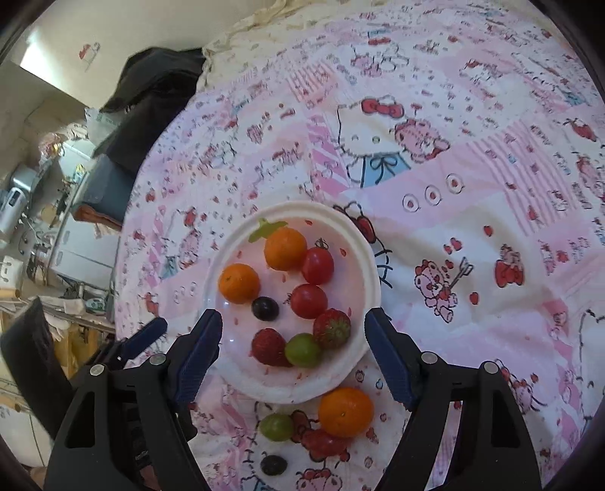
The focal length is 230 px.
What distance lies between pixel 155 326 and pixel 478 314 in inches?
10.97

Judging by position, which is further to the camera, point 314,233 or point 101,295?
point 101,295

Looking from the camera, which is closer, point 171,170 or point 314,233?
point 314,233

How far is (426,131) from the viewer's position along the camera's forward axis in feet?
0.593

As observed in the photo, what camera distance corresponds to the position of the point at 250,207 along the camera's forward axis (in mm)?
281

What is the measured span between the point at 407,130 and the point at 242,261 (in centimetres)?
23.5

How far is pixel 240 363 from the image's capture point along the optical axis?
0.221 meters

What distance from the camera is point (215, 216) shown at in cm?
31.7

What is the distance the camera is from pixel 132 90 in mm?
702

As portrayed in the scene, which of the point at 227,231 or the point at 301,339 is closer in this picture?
the point at 301,339

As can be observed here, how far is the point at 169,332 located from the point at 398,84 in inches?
18.65

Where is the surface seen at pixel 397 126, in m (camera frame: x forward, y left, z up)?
(0.202, -0.110, 0.131)

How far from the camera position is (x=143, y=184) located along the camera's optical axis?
1.395ft

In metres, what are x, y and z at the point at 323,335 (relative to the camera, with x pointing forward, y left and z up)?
(0.174, -0.024, -0.066)

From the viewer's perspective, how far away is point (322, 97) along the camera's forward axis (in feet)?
0.943

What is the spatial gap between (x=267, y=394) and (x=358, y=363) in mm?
87

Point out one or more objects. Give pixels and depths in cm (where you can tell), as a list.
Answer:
- dark grape [273,465]
- bed sheet [473,159]: 14.6 cm
- green grape [277,427]: 16.4 cm
- plate [373,280]: 17.2 cm

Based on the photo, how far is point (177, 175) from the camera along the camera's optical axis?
42.2cm
